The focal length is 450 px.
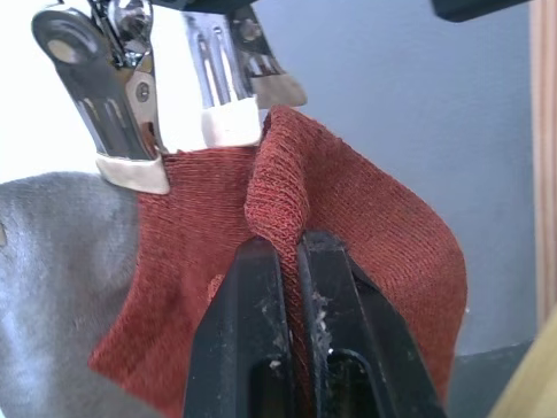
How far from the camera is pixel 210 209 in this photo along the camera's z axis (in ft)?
0.382

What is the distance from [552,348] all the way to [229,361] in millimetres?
256

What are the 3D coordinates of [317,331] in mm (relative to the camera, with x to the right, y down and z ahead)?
(6, 19, 69)

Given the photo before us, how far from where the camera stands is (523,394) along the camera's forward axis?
0.237 m

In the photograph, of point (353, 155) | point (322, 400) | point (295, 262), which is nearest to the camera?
point (322, 400)

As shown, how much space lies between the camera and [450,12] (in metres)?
0.103

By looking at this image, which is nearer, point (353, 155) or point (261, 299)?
point (261, 299)

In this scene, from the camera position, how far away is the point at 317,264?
0.083m

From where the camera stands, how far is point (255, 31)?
12.5cm

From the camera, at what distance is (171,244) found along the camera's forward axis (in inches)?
4.62

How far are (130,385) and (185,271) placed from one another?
32mm

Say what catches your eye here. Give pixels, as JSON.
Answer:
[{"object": "rust-red sock", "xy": [343, 233]}]

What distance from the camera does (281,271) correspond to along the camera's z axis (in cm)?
9.0

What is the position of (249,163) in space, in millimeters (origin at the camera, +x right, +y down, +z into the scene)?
(-8, -12, 117)

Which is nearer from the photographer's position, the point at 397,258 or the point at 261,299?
the point at 261,299

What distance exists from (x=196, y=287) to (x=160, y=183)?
2.9 centimetres

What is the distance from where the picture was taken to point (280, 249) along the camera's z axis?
9.3 centimetres

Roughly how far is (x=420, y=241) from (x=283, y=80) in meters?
0.062
